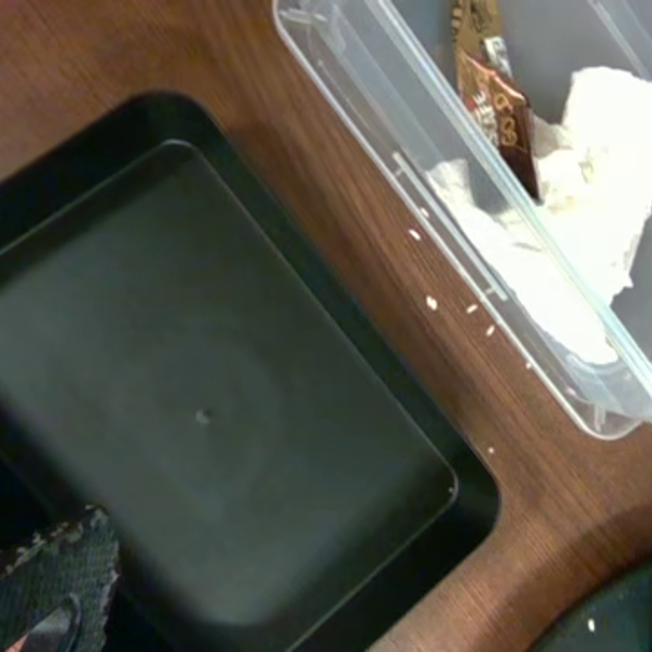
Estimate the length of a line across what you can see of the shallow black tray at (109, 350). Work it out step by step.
Actual size ≈ 19.3 cm
Edges: (0, 546), (335, 281)
Size in the image = sqrt((335 - 0)^2 + (546 - 281)^2) = 427 px
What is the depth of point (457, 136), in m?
0.262
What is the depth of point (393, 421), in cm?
33.0
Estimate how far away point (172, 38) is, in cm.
31.2
